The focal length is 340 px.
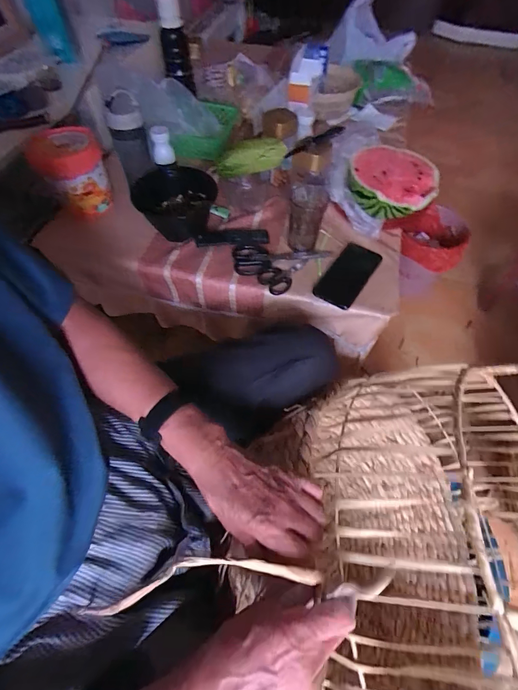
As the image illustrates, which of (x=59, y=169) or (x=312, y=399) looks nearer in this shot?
(x=312, y=399)

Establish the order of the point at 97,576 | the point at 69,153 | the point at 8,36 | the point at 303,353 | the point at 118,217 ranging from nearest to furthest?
the point at 97,576 < the point at 303,353 < the point at 69,153 < the point at 118,217 < the point at 8,36

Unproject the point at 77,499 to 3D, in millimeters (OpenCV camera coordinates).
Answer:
(-170, 144, 321)

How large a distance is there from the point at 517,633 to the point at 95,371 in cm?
44.0

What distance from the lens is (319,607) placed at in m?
0.290

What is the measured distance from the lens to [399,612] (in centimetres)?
65.5

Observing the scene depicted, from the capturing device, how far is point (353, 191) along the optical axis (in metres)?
0.659

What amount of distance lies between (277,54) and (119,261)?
1.062 meters

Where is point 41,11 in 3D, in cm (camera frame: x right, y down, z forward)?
(-56.7, -87.0, 89.7)

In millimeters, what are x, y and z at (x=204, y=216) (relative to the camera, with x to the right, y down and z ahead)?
(-114, -270, 720)

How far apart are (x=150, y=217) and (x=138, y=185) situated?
8.0 cm

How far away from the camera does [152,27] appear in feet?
3.175

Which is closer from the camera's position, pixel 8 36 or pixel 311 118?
pixel 311 118

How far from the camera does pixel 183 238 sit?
0.709 m

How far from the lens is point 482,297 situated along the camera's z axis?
3.898ft

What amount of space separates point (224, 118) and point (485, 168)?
1.424m

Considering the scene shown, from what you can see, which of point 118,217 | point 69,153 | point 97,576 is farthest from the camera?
point 118,217

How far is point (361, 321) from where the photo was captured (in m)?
0.648

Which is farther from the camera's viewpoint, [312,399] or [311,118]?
[311,118]

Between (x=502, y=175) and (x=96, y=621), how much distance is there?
216.7cm

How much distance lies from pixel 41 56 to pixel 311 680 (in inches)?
51.87

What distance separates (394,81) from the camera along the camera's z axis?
0.986 meters

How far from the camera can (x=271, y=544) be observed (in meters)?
0.343
